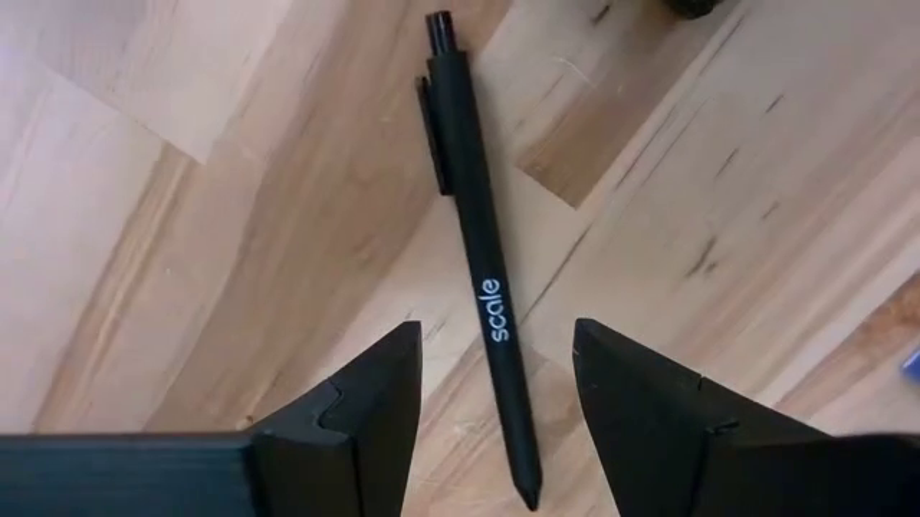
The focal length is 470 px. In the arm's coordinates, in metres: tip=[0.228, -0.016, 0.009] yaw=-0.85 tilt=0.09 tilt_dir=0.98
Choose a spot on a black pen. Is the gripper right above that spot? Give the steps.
Black pen: at (475, 246)
Where the gripper would land: (502, 314)
Gap right in the picture ≈ -0.008 m
Gap up in the picture ≈ 0.019 m
Picture right, in the arm's axes = (cos(yaw), sin(yaw)) = (cos(-0.85), sin(-0.85)) = (0.660, -0.751)
Picture up, in the arm's axes = (-sin(yaw), cos(yaw)) = (0.751, 0.660)
Move = gap right × picture right + gap up × picture up = -0.008 × (0.660, -0.751) + 0.019 × (0.751, 0.660) = (0.009, 0.019) m
Goal = tip + move = (0.228, -0.016) + (0.009, 0.019) = (0.237, 0.003) m
Distance to move = √(0.009² + 0.019²) = 0.021 m
Lined up (within 0.02 m)? 0.021 ≥ 0.02, so no
